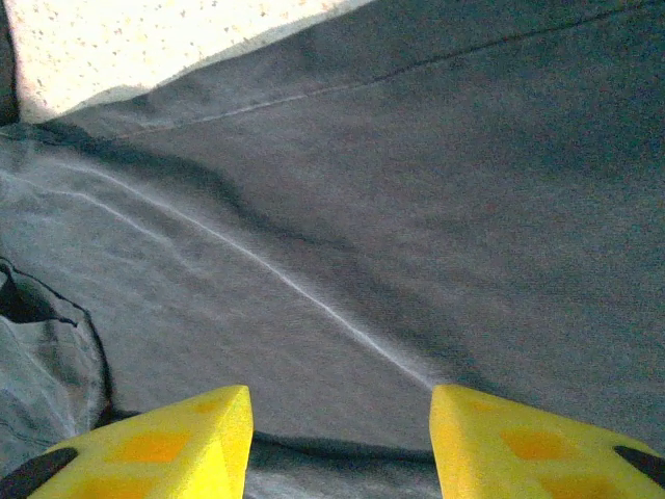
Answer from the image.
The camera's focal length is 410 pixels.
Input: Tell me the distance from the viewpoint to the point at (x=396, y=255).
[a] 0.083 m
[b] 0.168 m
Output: [b] 0.168 m
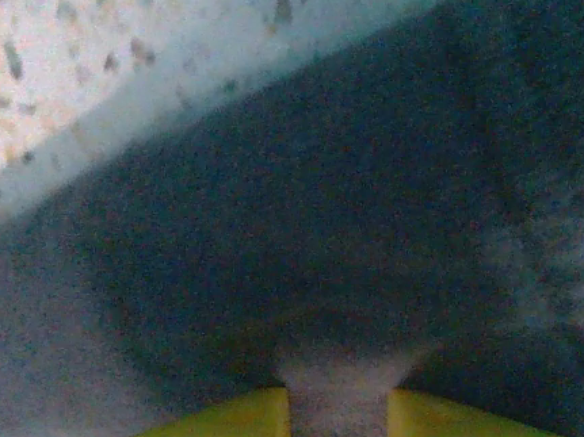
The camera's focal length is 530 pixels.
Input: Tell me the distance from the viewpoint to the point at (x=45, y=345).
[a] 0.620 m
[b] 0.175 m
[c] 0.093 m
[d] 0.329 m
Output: [c] 0.093 m
